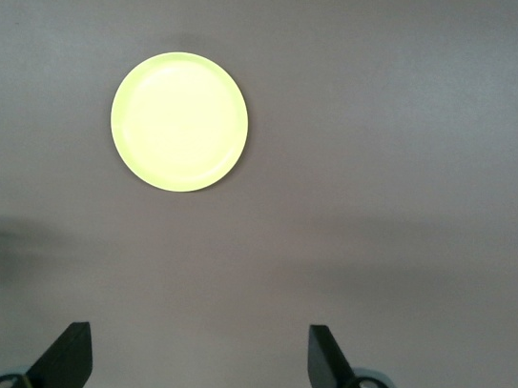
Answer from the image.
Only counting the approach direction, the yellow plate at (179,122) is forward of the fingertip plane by 36.1 centimetres.
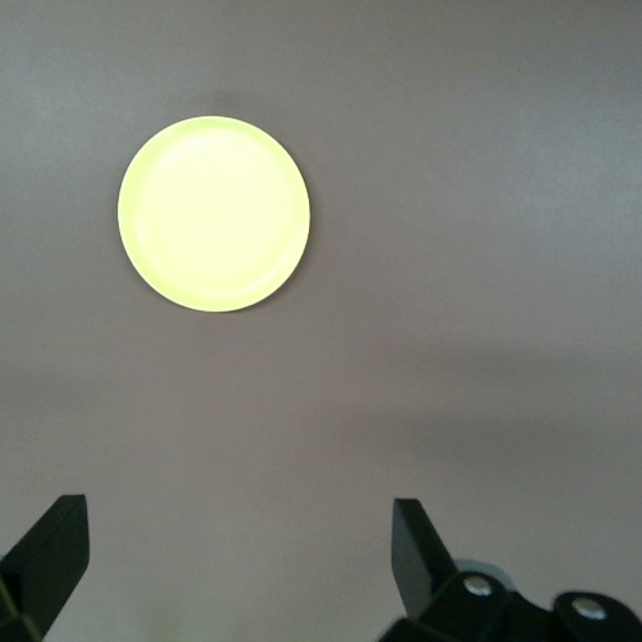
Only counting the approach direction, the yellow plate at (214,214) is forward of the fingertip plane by 36.2 centimetres.
